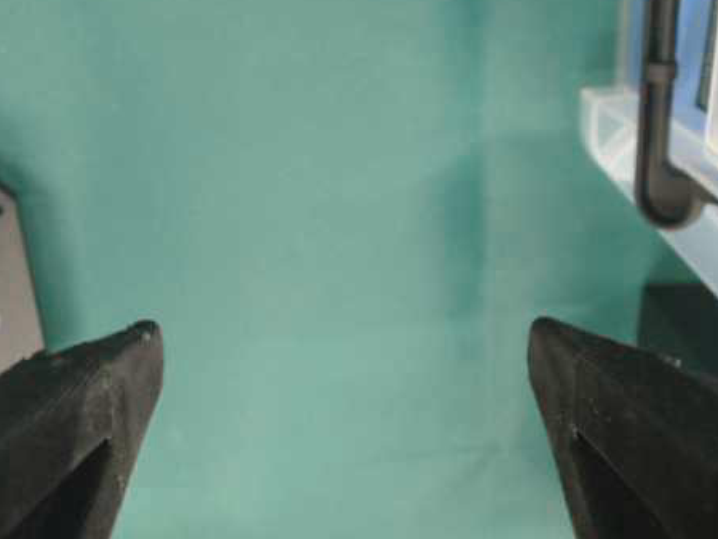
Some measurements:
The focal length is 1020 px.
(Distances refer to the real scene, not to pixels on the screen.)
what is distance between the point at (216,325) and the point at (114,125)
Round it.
4 in
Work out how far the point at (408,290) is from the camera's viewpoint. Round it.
16 in
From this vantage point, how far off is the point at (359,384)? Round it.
17 in
